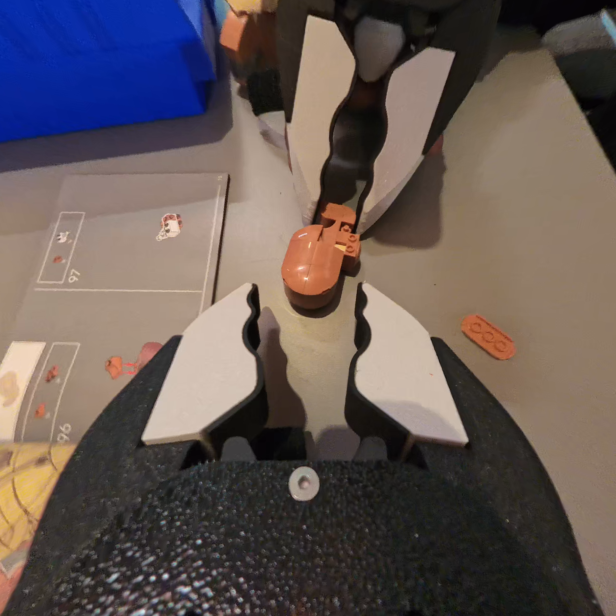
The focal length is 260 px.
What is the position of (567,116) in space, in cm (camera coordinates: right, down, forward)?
(19.7, -14.5, 19.6)

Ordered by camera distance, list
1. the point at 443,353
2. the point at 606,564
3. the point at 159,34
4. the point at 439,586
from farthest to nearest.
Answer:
the point at 159,34, the point at 606,564, the point at 443,353, the point at 439,586

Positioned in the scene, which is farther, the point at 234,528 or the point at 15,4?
the point at 15,4

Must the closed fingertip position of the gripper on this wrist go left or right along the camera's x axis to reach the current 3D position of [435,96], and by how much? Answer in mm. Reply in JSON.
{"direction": "right", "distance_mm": 63}

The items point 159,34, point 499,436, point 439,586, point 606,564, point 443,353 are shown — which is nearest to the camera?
point 439,586

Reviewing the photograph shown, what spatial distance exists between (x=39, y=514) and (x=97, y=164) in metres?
0.23

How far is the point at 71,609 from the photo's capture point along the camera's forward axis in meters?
0.04

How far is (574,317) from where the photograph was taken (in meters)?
0.15

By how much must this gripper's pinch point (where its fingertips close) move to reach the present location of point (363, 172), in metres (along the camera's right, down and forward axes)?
(0.042, -0.089, 0.048)

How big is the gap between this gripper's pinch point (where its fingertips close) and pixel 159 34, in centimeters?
18.0

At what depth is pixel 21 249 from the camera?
0.605 feet

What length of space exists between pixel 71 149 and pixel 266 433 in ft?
0.88

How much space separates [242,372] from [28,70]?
0.25 m

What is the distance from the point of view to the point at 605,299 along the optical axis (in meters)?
0.16

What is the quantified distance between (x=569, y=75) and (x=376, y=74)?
0.39 metres

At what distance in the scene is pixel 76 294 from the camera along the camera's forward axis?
0.17 metres

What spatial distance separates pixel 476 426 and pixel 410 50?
0.18m

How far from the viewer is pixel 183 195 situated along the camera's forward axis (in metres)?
0.19

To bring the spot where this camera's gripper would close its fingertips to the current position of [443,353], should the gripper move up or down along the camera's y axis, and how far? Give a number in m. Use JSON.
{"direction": "down", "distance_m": 0.026}

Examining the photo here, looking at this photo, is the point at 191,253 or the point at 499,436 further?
the point at 191,253

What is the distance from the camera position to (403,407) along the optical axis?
0.07 meters

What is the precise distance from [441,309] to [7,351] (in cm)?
27.3

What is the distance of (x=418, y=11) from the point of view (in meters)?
0.11

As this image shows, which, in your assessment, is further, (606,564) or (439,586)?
(606,564)

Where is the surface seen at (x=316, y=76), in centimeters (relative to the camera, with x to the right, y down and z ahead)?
(0.4, -11.3, 12.6)

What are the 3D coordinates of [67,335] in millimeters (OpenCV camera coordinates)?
(-150, 17, 161)

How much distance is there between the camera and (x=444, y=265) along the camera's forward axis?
0.17 metres
